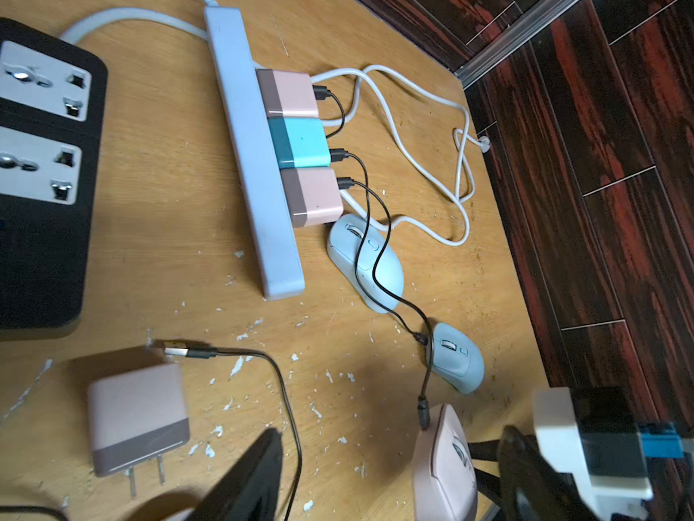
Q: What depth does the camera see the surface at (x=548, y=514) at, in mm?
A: 62
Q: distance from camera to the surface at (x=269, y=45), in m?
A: 0.351
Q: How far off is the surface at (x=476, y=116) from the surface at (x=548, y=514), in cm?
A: 77.9
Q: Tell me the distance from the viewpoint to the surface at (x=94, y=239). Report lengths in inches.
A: 8.4
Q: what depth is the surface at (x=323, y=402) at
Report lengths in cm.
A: 27.3
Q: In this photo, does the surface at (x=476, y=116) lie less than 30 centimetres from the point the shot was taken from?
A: Nope.
